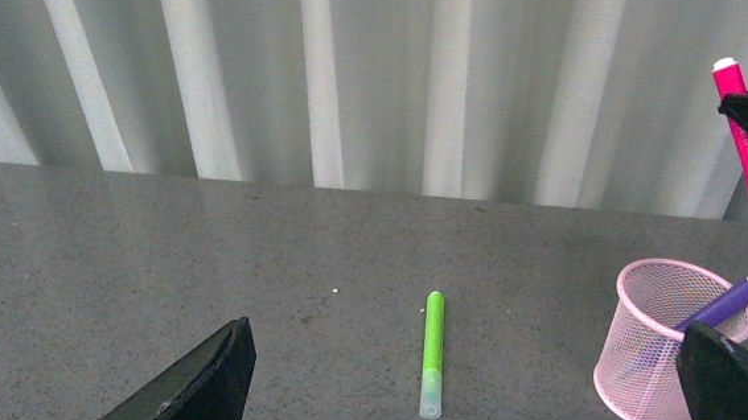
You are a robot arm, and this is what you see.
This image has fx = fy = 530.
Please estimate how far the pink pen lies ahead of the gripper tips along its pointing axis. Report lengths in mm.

About 233 mm.

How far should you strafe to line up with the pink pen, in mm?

Should be 177 mm right.

